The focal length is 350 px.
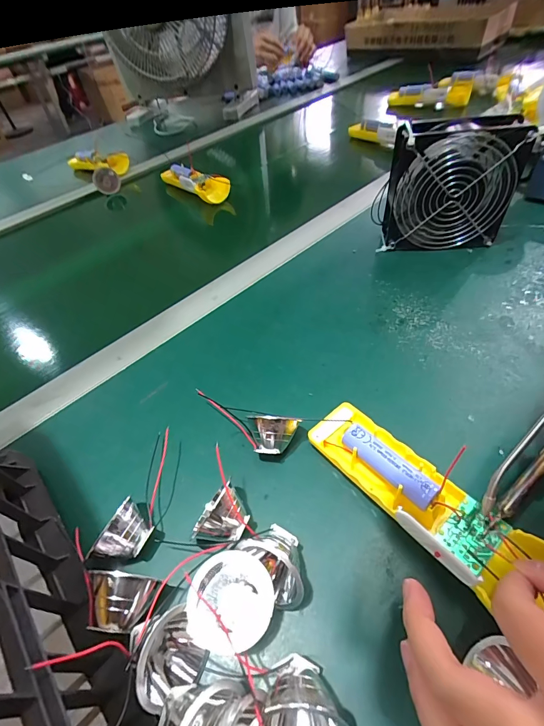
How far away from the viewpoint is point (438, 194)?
0.361 metres

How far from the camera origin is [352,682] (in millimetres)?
183

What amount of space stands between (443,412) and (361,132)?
1.952 feet

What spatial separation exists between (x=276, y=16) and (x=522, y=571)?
1.799 m

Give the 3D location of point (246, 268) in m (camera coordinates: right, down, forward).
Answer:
(-0.030, -0.113, 0.421)

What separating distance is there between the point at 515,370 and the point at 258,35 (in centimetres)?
132.9

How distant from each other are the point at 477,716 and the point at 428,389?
0.202 metres

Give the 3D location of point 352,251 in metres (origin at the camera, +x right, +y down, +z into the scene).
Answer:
(0.097, -0.135, 0.425)

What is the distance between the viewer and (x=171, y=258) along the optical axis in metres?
1.183

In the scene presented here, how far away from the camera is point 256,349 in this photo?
339 mm

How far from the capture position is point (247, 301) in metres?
0.381

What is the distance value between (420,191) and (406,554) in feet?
1.090

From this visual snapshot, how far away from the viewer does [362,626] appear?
0.199 metres

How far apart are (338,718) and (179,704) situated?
3.07 inches

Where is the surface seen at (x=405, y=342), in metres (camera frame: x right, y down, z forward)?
(0.124, -0.019, 0.327)

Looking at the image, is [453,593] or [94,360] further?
[94,360]

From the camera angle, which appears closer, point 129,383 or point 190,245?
point 129,383

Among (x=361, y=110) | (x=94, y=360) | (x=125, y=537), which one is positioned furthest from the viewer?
(x=361, y=110)

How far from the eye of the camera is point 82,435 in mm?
294

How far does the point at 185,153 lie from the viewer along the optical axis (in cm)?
58.1

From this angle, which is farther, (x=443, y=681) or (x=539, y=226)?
(x=539, y=226)

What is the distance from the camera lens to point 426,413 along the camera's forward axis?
281mm

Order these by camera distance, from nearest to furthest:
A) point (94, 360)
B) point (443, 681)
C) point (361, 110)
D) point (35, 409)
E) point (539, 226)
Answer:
point (443, 681) → point (35, 409) → point (94, 360) → point (539, 226) → point (361, 110)
